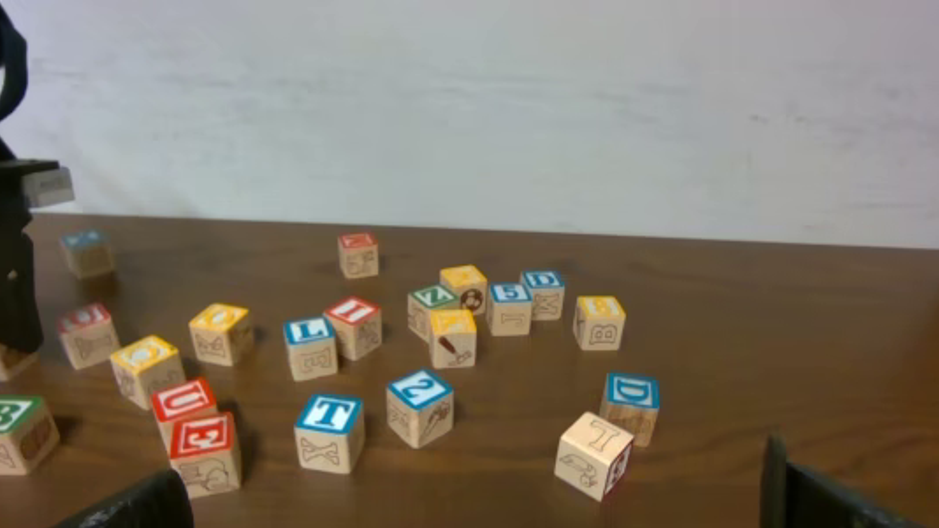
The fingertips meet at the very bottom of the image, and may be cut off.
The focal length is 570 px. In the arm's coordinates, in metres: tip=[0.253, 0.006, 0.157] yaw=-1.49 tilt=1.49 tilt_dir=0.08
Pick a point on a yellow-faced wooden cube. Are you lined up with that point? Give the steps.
Yellow-faced wooden cube: at (146, 361)
Spot straight below the gripper: below the picture
Offset right in the picture ≈ -0.198 m
Offset up in the picture ≈ 0.222 m
Picture right, in the arm's axes = (cos(yaw), sin(yaw)) = (cos(-1.49), sin(-1.49)) = (0.081, -0.997)
Picture up, in the arm's axes = (-sin(yaw), cos(yaw)) = (0.997, 0.081)
Move = offset right × picture right + offset up × picture up = -0.198 × (0.081, -0.997) + 0.222 × (0.997, 0.081) = (0.205, 0.215) m
New position = tip + move = (0.253, 0.006) + (0.205, 0.215) = (0.458, 0.221) m
Distance to move = √(0.205² + 0.215²) = 0.297 m
Lined up (within 0.02 m)? 0.297 ≥ 0.02, so no
